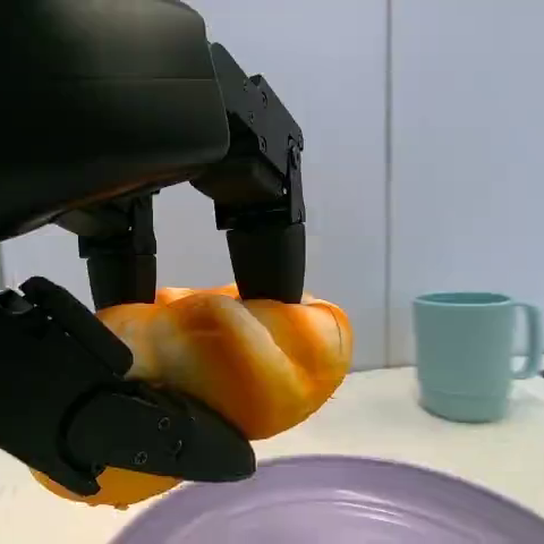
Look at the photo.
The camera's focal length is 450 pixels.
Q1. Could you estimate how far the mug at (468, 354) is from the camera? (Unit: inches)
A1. I'd say 13in.

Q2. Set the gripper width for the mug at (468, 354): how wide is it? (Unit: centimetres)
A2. It's about 9cm across.

